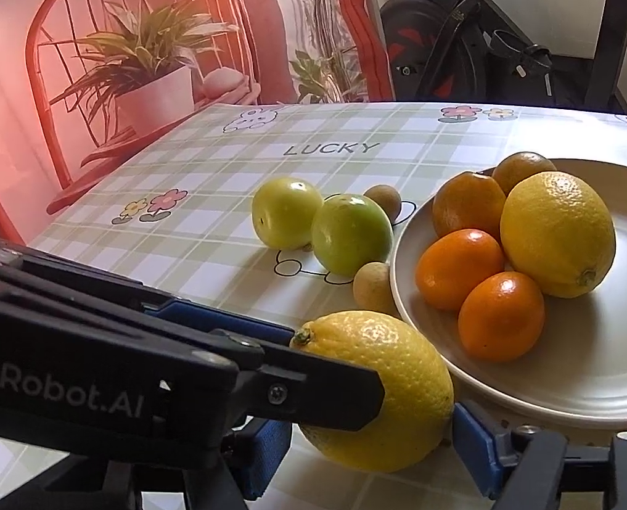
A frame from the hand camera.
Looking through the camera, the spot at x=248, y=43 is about 78.7 cm away.
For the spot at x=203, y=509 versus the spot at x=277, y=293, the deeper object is the spot at x=277, y=293.
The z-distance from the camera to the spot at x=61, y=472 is 6.8 cm.
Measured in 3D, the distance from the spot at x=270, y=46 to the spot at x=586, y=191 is 79.2 cm.
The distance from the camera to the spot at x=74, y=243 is 40.5 cm.
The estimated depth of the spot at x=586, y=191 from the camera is 17.4 cm.
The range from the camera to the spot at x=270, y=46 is 83.8 cm.
